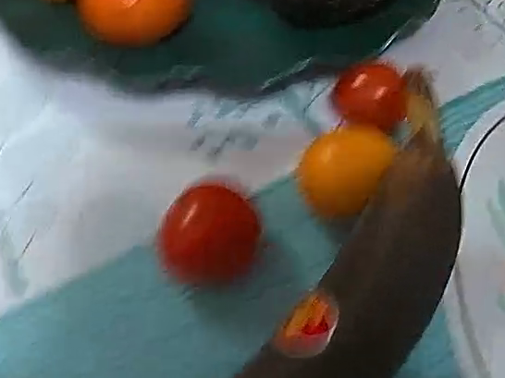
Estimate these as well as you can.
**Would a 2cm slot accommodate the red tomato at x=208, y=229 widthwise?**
no

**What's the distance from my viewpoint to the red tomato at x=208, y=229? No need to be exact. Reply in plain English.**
Seen from the camera, the red tomato at x=208, y=229 lies at a depth of 17cm.

